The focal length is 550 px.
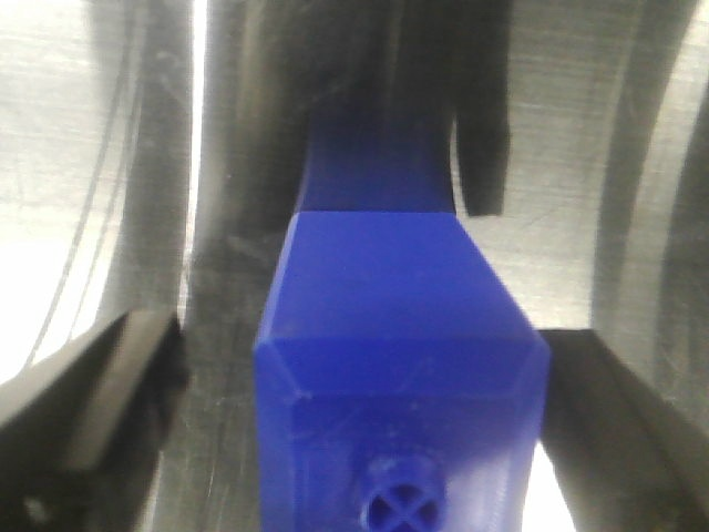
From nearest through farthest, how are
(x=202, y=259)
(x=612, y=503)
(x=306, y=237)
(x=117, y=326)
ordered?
1. (x=612, y=503)
2. (x=117, y=326)
3. (x=306, y=237)
4. (x=202, y=259)

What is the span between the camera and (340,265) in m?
0.11

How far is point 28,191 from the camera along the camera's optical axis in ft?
0.46

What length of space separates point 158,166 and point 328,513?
0.315ft

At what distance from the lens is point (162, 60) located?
0.439 ft

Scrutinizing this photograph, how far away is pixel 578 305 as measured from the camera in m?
0.15

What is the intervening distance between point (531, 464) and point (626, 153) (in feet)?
0.30

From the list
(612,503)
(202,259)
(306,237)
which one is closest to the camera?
(612,503)

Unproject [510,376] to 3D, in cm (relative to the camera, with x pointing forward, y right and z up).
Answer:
(8.0, 2.5, -2.0)

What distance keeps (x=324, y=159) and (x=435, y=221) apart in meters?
0.03

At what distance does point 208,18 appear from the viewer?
13.0 centimetres

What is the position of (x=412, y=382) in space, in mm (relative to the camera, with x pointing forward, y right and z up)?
(79, 10, -20)

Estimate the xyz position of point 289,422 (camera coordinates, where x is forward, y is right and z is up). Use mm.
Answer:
(77, -7, -25)

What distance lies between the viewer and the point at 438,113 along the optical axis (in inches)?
5.29

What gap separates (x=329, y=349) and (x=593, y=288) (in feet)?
0.32

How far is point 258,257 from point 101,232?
41 millimetres

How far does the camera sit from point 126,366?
9.0 centimetres

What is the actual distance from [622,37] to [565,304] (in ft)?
0.23

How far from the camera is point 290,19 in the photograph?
0.13m

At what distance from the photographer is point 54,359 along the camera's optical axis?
0.09 m

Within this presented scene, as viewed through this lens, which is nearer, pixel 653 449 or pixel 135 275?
pixel 653 449

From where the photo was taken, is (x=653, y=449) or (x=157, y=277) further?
(x=157, y=277)

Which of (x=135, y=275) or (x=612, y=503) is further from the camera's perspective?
(x=135, y=275)
